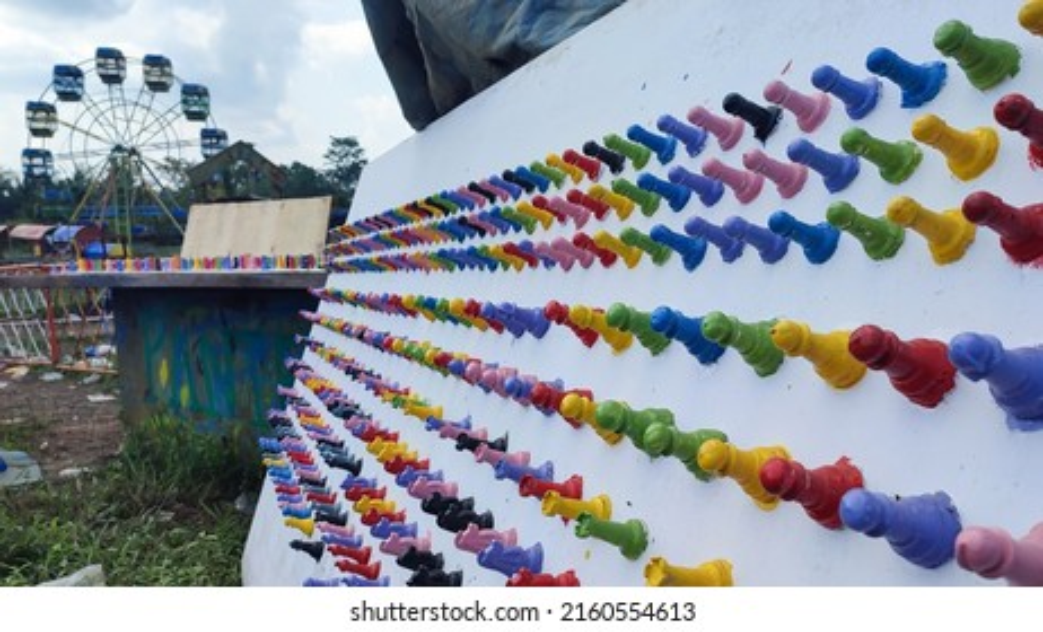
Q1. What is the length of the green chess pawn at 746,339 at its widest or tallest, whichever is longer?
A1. 44 mm.

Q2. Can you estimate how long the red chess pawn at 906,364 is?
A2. 49 mm.

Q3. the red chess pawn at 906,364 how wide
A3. 24 mm.

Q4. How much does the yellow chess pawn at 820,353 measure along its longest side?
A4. 47 mm.

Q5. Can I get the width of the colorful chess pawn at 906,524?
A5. 24 mm.

